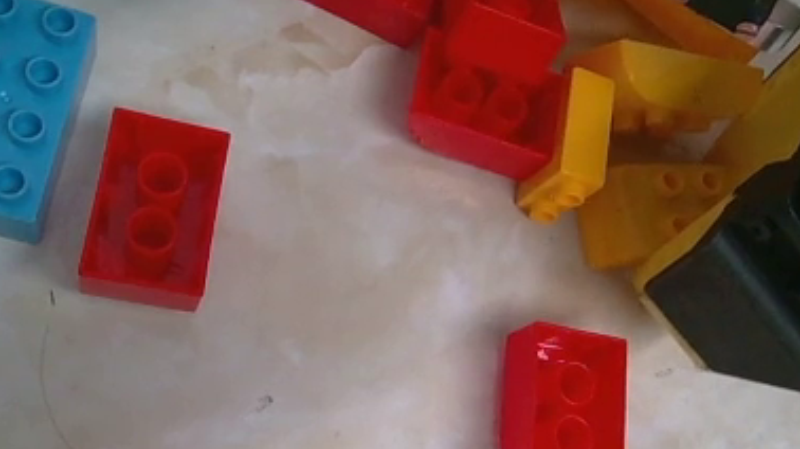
* **the red lego at x=149, y=236 width, estimated (cm):** 3.2
* **depth of the red lego at x=149, y=236 (cm):** 22.2
* **max dimension of the red lego at x=149, y=236 (cm):** 5.0
* **the yellow lego at x=572, y=174 observed depth (cm):** 25.4
